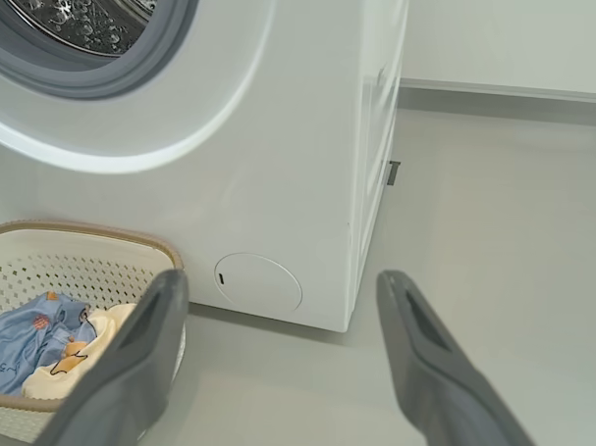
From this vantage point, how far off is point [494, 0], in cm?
About 93.4 cm from the camera.
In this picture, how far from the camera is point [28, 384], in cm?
Maybe 43.9 cm.
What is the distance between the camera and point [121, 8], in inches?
26.1 in.
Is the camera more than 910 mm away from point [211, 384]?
no
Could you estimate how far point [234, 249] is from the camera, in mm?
Close to 533 mm.
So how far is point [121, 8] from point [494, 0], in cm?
65.7 cm or so.
